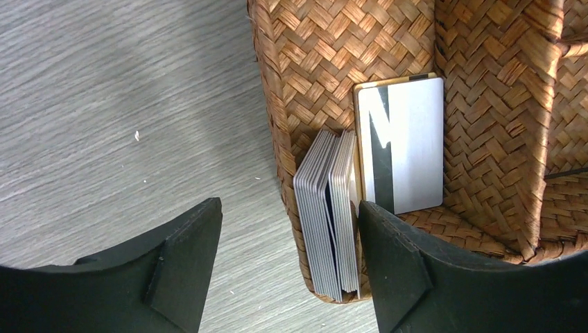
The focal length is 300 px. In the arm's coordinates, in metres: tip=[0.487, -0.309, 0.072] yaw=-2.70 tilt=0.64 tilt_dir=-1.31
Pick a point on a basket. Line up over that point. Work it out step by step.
Basket: at (331, 44)
Spot straight below the gripper: (287, 203)
Offset right in the image ≈ 0.031 m
Offset up in the image ≈ 0.080 m
Image right, in the arm's axes = (cos(yaw), sin(yaw)) = (cos(-2.70), sin(-2.70)) = (-0.904, -0.427)
Image up, in the arm's axes = (-sin(yaw), cos(yaw)) = (0.427, -0.904)
Move = offset right · image right + offset up · image up = 0.031 · (-0.904, -0.427) + 0.080 · (0.427, -0.904) = (0.006, -0.086) m
New position = tip + move = (0.487, -0.309) + (0.006, -0.086) = (0.493, -0.395) m
Length of the move = √(0.006² + (-0.086)²) = 0.086 m
Lined up to begin with (within 0.02 m)? 0.086 ≥ 0.02, so no
